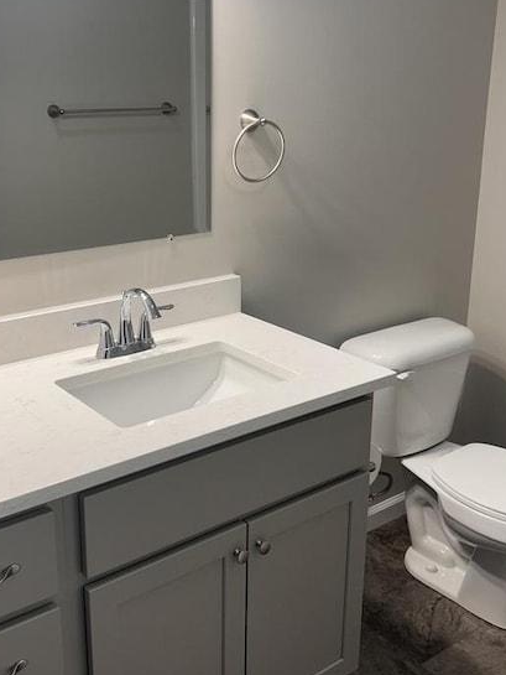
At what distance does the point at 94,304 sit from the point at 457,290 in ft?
4.63

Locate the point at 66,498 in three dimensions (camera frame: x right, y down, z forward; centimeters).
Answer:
(-30, 26, 134)

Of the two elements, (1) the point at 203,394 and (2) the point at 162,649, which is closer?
(2) the point at 162,649

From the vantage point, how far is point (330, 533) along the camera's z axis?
1.78m

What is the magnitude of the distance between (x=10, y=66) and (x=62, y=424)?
28.9 inches

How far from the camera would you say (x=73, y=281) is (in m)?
1.85

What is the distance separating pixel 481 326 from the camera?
2.85 meters

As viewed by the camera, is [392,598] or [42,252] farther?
[392,598]

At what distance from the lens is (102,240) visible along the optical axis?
73.1 inches

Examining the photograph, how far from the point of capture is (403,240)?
256cm

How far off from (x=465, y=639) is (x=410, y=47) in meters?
1.66

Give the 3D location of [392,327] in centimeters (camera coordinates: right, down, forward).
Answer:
(43, -3, 254)

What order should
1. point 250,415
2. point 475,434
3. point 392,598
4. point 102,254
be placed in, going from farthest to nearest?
point 475,434, point 392,598, point 102,254, point 250,415

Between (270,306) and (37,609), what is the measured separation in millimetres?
1131

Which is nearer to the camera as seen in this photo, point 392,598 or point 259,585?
point 259,585

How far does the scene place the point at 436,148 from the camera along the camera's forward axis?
2.55m

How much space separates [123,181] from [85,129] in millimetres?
150

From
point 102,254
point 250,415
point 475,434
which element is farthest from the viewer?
point 475,434

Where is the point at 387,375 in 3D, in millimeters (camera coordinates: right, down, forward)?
(286, 81, 1764)

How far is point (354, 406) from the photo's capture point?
5.69ft

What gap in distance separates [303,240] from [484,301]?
2.80 feet

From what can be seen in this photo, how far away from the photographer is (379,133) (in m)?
2.37

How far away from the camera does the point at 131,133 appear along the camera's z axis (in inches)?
72.6
